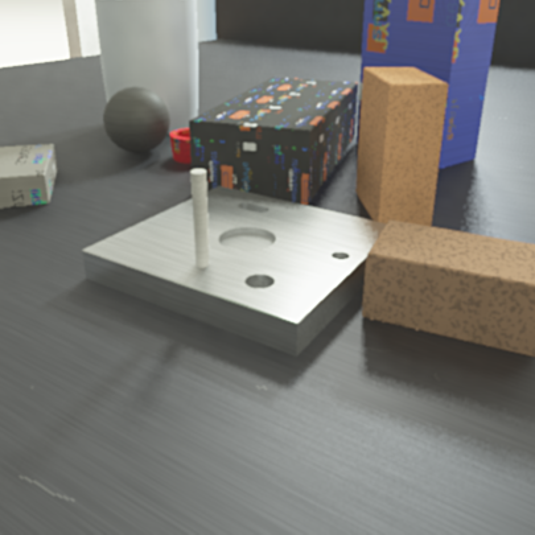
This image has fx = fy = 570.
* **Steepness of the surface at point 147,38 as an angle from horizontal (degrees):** 89 deg
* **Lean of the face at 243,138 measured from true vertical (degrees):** 0 deg
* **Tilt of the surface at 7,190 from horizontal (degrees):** 90 deg
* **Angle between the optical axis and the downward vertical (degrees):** 62 deg
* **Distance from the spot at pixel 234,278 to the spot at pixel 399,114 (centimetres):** 14 cm
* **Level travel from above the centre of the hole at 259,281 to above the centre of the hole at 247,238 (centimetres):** 5 cm
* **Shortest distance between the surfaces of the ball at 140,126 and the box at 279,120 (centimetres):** 6 cm
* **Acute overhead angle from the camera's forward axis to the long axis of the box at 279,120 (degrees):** 18 deg
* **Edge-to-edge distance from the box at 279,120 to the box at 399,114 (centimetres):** 3 cm
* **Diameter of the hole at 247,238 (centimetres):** 3 cm
